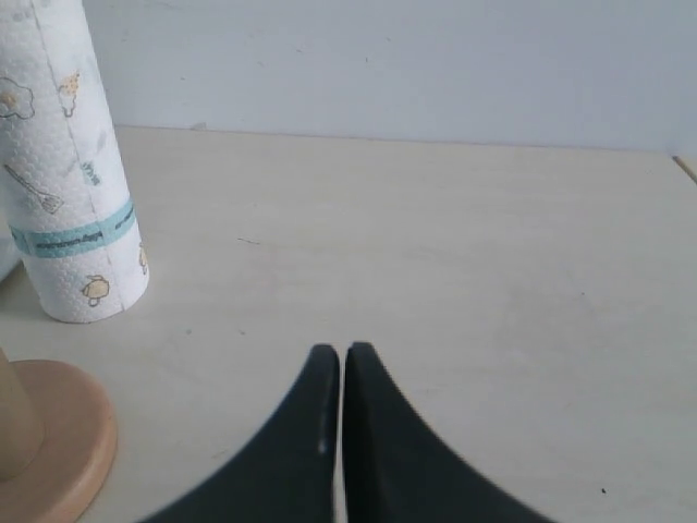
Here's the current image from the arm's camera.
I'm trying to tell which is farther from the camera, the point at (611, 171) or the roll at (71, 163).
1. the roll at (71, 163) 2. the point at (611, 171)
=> 2.
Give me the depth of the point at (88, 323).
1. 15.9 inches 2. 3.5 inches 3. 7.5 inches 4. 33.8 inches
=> 1.
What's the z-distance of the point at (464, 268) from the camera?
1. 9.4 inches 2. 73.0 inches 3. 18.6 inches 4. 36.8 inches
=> 3.
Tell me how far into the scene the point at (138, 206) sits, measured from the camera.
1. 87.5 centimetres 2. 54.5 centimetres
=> 2.
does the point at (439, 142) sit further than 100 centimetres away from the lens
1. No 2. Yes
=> 1.
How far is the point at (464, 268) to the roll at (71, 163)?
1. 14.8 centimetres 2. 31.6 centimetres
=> 2.
